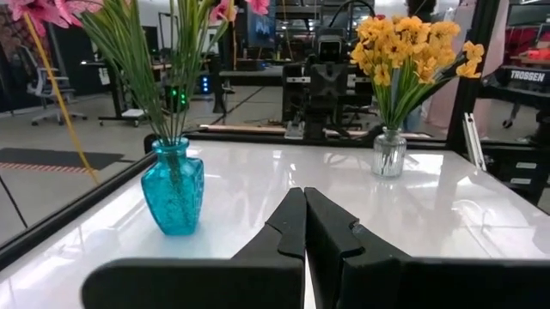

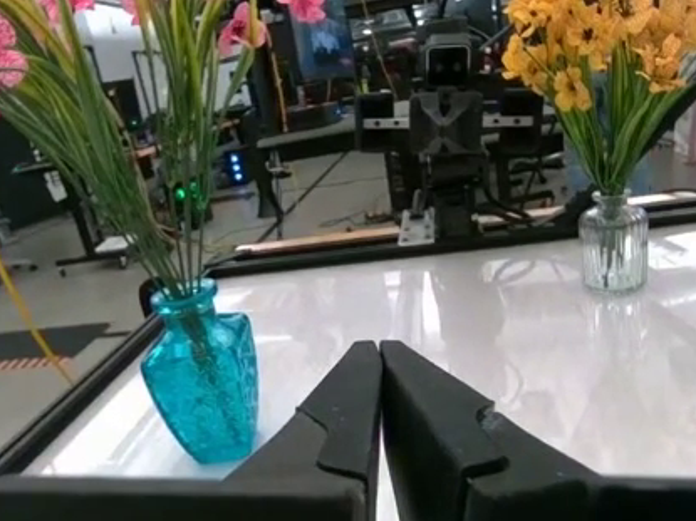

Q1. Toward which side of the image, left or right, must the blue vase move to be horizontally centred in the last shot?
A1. right

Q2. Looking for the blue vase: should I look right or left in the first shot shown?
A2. left

